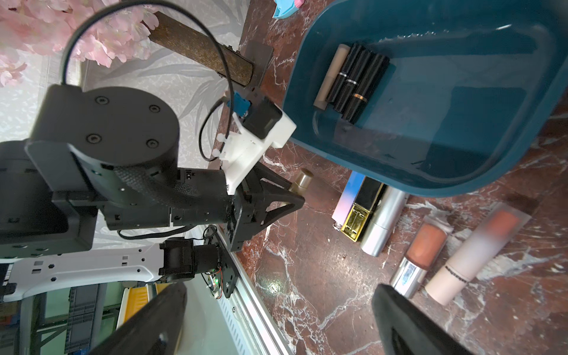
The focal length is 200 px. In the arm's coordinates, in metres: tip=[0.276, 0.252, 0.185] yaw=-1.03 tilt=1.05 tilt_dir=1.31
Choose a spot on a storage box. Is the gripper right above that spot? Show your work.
Storage box: at (461, 172)
Going straight down, the gripper lands at: (405, 258)
Error right in the image: about 0.048 m
Error up in the image: about 0.075 m
Image right, in the arm's axes = (cos(yaw), sin(yaw)) = (cos(-1.03), sin(-1.03)) = (0.515, -0.857)
Image up, in the arm's axes = (-sin(yaw), cos(yaw)) = (0.857, 0.515)
Move = error right * image right + error up * image up = 0.048 * (0.515, -0.857) + 0.075 * (0.857, 0.515) = (0.089, -0.003) m
Goal = tip + move = (0.276, 0.252) + (0.089, -0.003) = (0.365, 0.249) m
Distance to move = sqrt(0.089^2 + (-0.003)^2) = 0.089 m
Lined up (within 0.02 m)? 0.089 >= 0.02, so no
